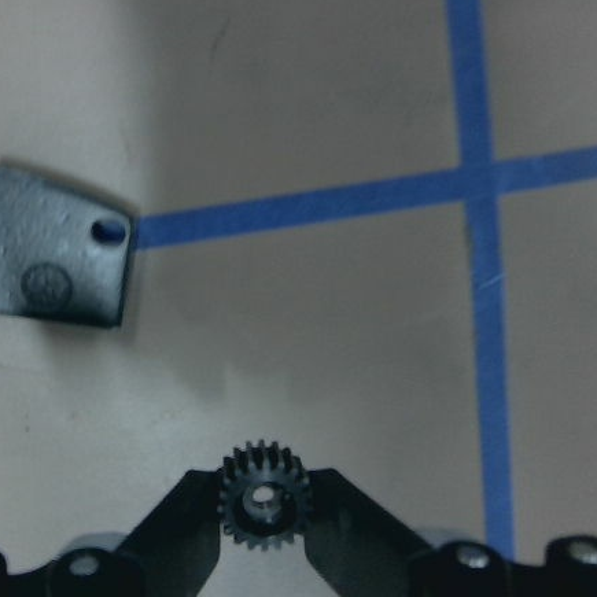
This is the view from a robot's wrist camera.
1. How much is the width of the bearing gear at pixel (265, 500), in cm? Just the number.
2.0
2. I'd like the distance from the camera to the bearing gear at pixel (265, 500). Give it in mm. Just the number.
149
